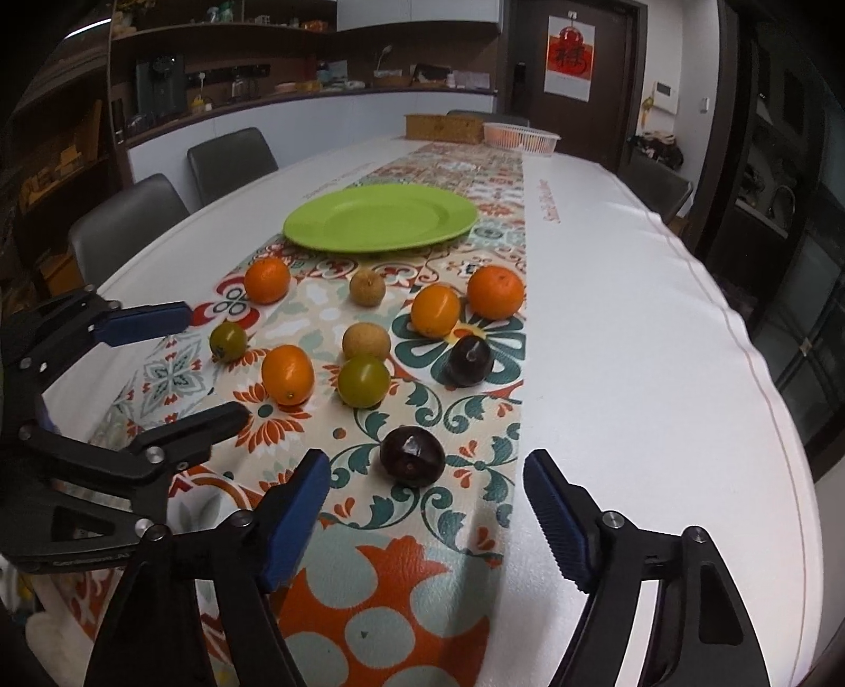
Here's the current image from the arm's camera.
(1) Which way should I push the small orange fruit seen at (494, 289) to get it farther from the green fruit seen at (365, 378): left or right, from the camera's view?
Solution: right
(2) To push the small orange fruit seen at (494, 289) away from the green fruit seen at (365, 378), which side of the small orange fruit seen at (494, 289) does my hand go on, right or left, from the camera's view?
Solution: left
